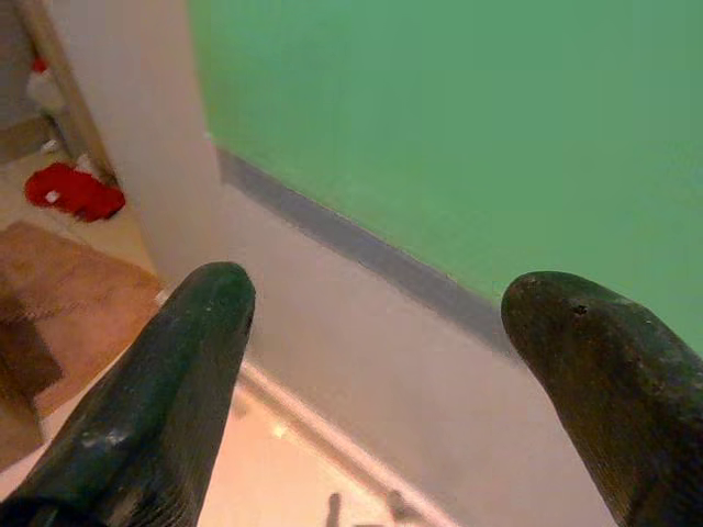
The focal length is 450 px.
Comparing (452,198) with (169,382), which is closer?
(169,382)

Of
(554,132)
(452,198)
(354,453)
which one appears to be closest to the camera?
(554,132)

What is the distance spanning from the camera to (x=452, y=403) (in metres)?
0.447

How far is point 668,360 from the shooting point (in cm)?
6.3

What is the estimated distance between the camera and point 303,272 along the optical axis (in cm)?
48.7

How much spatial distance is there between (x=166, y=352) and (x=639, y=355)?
0.070 metres

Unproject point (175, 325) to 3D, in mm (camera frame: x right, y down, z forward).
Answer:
(-28, 11, 71)

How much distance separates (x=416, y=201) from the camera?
0.992ft

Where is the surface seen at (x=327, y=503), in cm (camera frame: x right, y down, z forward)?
(-3.5, 42.9, 76.5)

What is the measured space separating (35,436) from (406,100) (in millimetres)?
886

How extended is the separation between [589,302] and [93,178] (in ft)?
4.054

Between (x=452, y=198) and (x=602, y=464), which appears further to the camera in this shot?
(x=452, y=198)

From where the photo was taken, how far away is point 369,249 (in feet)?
1.258

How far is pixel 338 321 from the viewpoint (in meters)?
0.499

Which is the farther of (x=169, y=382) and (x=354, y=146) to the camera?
(x=354, y=146)

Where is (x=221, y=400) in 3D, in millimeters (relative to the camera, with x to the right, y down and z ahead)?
(-23, 26, 80)

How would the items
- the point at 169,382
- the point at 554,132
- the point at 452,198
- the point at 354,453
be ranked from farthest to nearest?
the point at 354,453 → the point at 452,198 → the point at 554,132 → the point at 169,382

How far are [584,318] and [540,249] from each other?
0.201 meters

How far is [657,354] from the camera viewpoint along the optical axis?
0.064 m

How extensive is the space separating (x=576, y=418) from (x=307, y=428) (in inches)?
30.22

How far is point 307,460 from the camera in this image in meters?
0.807

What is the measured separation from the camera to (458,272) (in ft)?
1.031

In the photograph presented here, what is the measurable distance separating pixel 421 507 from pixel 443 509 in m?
0.037
